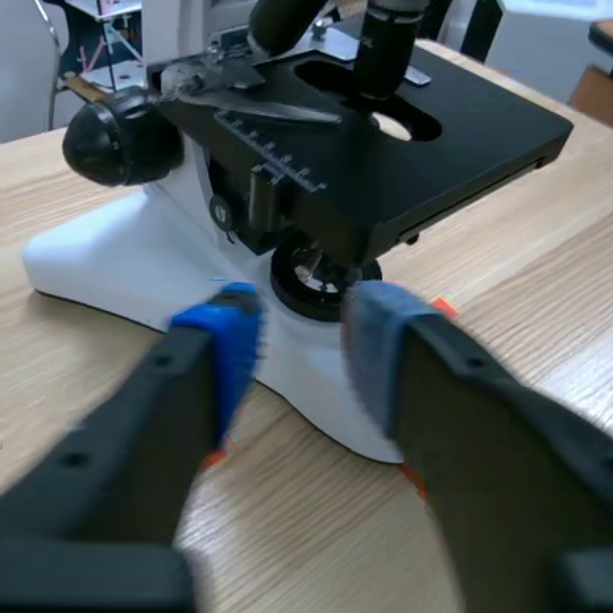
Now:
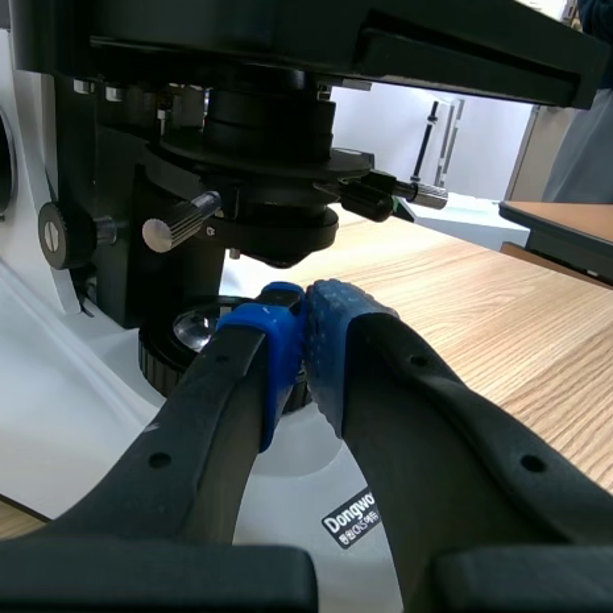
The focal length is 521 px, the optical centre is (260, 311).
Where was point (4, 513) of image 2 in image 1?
hidden
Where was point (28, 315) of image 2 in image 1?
[193, 238]
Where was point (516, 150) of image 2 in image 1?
out of view
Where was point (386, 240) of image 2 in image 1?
hidden
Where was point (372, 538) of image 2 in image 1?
hidden
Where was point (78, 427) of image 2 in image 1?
hidden
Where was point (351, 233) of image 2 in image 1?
hidden
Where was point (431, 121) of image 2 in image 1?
out of view
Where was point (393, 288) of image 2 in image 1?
hidden
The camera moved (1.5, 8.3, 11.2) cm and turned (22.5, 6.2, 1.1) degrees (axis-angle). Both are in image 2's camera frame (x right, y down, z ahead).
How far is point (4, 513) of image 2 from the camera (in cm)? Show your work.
Same point in image 1: hidden, so can't triangulate
Estimated depth ~ 19.8 cm
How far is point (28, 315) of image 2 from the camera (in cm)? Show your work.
Same point in image 1: (193, 238)
Lens distortion: small
With the camera's turn undone = (193, 238) rotated by (-22.5, -6.2, -1.1) degrees = (132, 449)
Shift in y = 449 - 315 = 134 px
Pixels from centre = 449 - 311 = 138 px
Depth = (focal length * move down - pixels from centre * move ahead) / shift = (521 * 8.3 - 138 * 11.2) / 134 = (4324.3 - 1545.6) / 134 = 2778.7 / 134 = 20.7 cm
